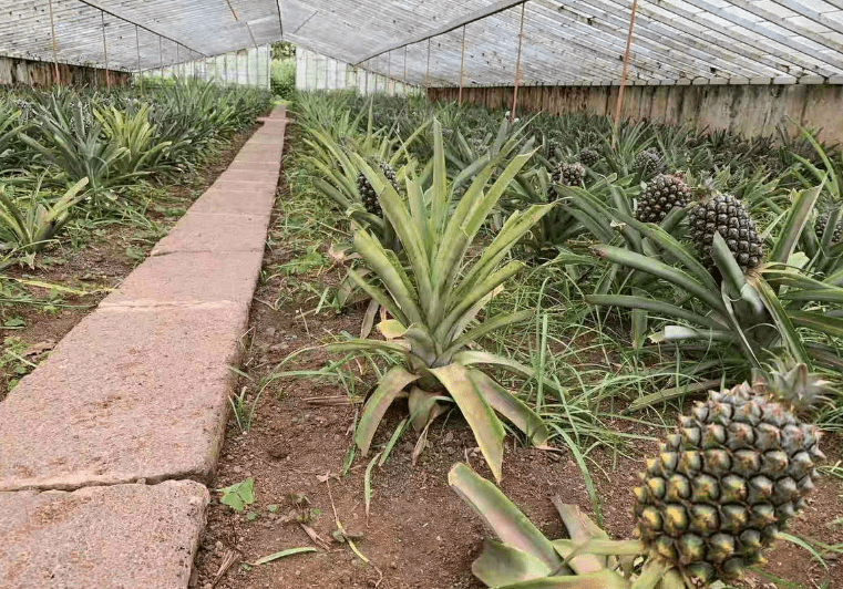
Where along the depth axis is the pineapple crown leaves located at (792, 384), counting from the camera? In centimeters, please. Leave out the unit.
70.4

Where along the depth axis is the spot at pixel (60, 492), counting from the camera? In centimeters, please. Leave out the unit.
93.3

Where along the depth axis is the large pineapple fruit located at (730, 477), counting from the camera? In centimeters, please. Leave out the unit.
69.8

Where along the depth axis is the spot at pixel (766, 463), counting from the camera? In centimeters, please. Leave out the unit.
69.6

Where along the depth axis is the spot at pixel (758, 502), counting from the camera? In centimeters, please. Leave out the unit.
69.9

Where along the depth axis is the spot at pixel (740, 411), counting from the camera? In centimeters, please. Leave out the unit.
71.2

